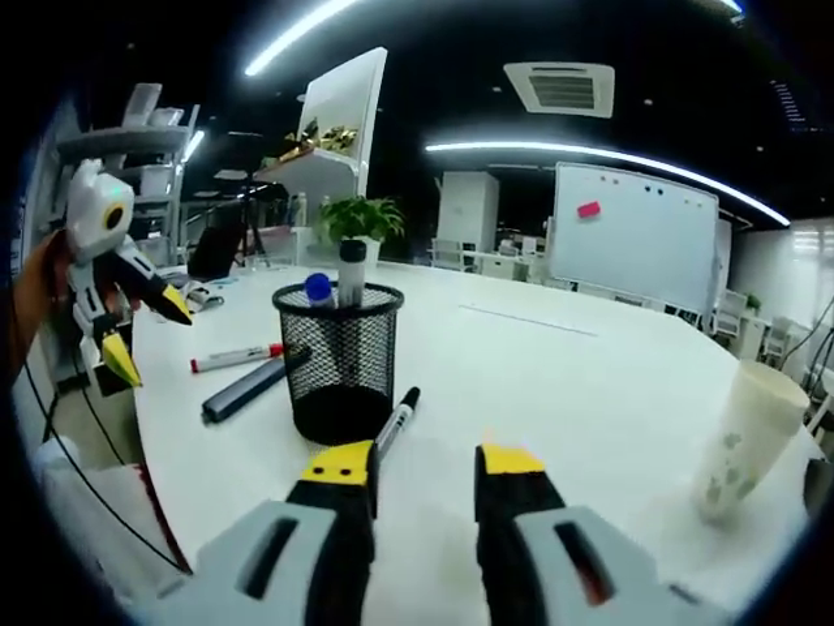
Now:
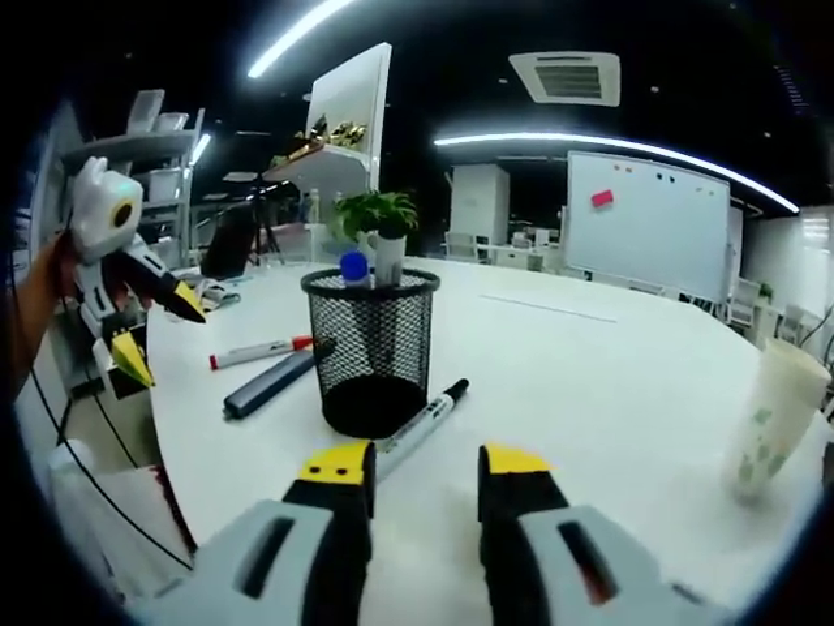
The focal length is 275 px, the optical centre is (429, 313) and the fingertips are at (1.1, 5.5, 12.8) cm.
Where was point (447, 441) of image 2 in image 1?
[412, 450]
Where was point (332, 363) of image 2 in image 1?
[303, 373]
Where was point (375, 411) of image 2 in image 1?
[343, 419]
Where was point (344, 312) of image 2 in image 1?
[310, 328]
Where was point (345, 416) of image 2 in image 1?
[314, 424]
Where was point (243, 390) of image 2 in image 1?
[220, 395]
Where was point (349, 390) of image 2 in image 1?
[318, 399]
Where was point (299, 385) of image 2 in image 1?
[274, 392]
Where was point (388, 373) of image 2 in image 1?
[356, 383]
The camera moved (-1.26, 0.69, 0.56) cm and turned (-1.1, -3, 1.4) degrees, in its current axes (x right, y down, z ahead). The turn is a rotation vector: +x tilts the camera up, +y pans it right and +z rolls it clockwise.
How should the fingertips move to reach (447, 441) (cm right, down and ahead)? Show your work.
In image 1: (412, 450)
Lens distortion: too large to triangulate
Depth by eye ≈ 16.3 cm
Right of the camera ≈ 1.2 cm
Down from the camera ≈ 8.2 cm
Offset = (right, down, depth) − fingertips = (1.2, 8.2, 16.3) − (1.1, 5.5, 12.8) = (0.1, 2.7, 3.5) cm
Between the fingers? no
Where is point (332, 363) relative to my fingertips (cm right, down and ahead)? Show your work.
In image 1: (303, 373)
Lens distortion: too large to triangulate
Depth by eye ≈ 15.1 cm
Right of the camera ≈ -5.6 cm
Down from the camera ≈ 2.9 cm
Offset = (right, down, depth) − fingertips = (-5.6, 2.9, 15.1) − (1.1, 5.5, 12.8) = (-6.7, -2.6, 2.3) cm
Between the fingers? no
